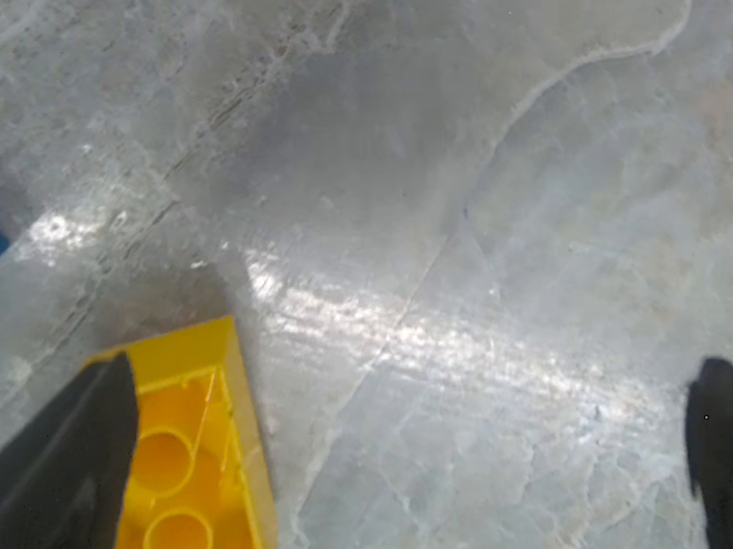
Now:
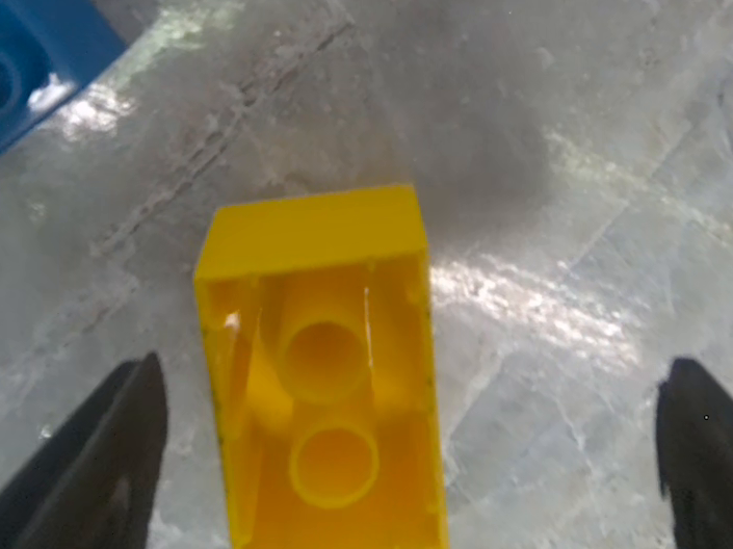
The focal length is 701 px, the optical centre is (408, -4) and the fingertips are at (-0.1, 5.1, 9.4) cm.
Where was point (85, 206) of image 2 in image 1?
out of view
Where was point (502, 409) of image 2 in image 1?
[337, 485]
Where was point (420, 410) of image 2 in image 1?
[242, 498]
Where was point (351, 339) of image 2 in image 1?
[180, 444]
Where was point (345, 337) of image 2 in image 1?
[176, 443]
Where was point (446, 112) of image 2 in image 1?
[258, 256]
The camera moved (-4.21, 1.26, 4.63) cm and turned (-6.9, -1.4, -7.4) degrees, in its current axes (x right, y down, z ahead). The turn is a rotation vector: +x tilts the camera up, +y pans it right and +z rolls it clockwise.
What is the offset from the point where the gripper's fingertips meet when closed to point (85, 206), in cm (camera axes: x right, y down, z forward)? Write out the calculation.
Same point in image 1: out of view, so can't triangulate
Depth by eye ≈ 11.4 cm
Right of the camera ≈ -5.3 cm
Down from the camera ≈ 3.2 cm
Offset = (right, down, depth) - fingertips = (-5.3, 3.2, 11.4) - (-0.1, 5.1, 9.4) = (-5.2, -1.9, 2.0) cm
Would closing now pinch that exact spot? no
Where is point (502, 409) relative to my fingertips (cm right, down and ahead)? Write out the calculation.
Same point in image 1: (337, 485)
Lens distortion: small
Corrected for the turn = (337, 485) rotated by (6.9, 1.4, 7.4) degrees = (306, 357)
Parallax in x = 306 - 502 = -196 px
Pixels from centre = 306 - 408 = -102 px
Depth = (focal length · move right - pixels from centre · move ahead) / parallax = (701 · (-4.21) - (-102) · 4.63) / (-196) = (-2951.21 - (-472.26)) / (-196) = -2478.95 / (-196) = 12.6 cm
Right of the camera ≈ 1.7 cm
Down from the camera ≈ 6.9 cm
Offset = (right, down, depth) - fingertips = (1.7, 6.9, 12.6) - (-0.1, 5.1, 9.4) = (1.8, 1.8, 3.2) cm
Would closing now pinch that exact spot? no
